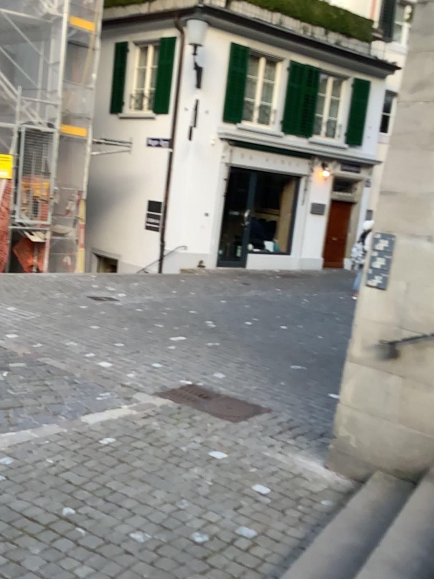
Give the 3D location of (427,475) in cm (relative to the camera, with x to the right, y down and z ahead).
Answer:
(125, 111, 394)

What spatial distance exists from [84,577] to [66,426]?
198cm

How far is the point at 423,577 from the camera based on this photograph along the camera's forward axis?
2699 mm

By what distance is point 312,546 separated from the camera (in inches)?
129

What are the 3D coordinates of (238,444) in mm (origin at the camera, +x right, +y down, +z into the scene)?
(158, 1112, 4749)

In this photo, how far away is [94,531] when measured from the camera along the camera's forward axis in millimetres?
3318

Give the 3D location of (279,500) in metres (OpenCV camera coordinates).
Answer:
(0.36, 1.23, 3.89)

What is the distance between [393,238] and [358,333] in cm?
66

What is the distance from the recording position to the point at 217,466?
4.32 meters

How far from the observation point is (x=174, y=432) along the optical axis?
4881 millimetres

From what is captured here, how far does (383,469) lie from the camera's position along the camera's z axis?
420 cm

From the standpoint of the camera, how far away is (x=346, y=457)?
14.3ft

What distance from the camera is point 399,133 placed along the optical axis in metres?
4.11

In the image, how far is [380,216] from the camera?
4.17 m
